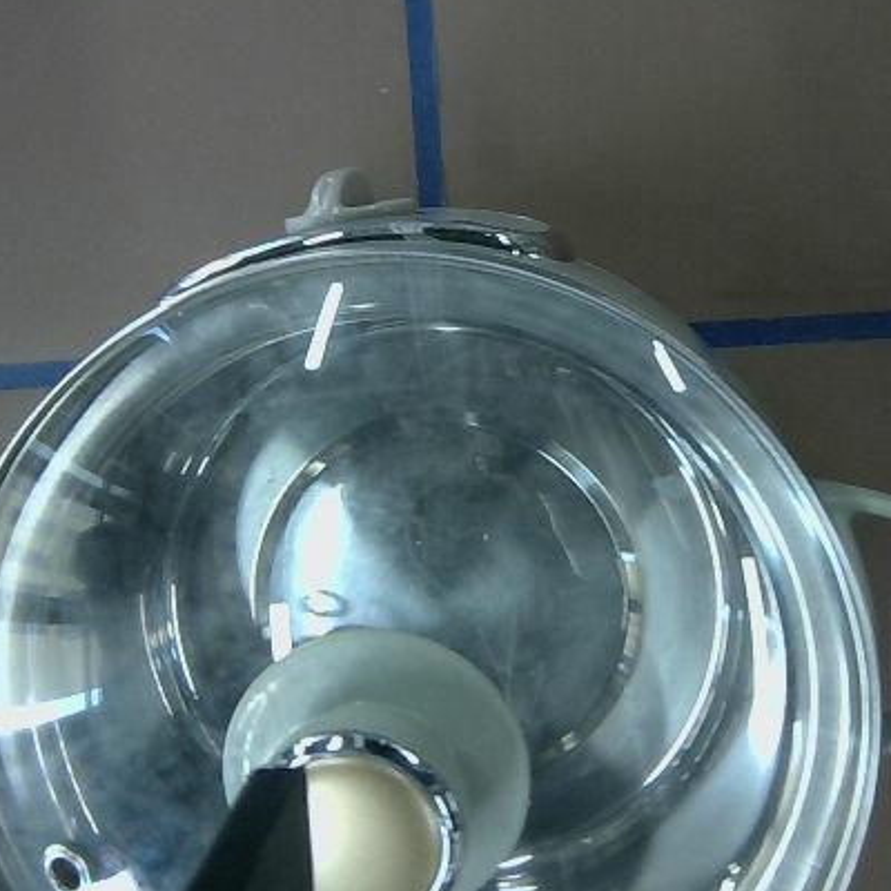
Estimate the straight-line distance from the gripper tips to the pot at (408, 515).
Approx. 200 millimetres

